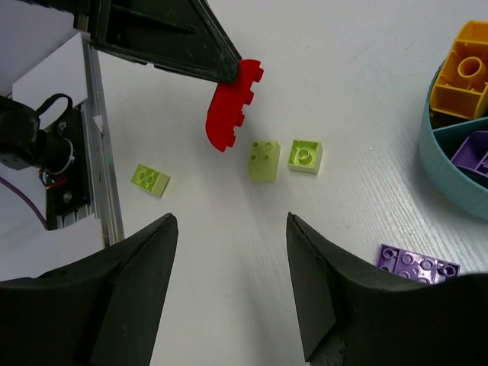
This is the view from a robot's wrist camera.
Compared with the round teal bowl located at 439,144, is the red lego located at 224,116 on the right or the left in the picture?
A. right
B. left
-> B.
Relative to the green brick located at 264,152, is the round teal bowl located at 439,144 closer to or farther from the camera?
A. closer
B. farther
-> A.
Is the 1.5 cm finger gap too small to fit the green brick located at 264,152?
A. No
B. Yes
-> B.
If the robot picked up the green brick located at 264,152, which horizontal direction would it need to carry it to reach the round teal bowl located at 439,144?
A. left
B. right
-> B.
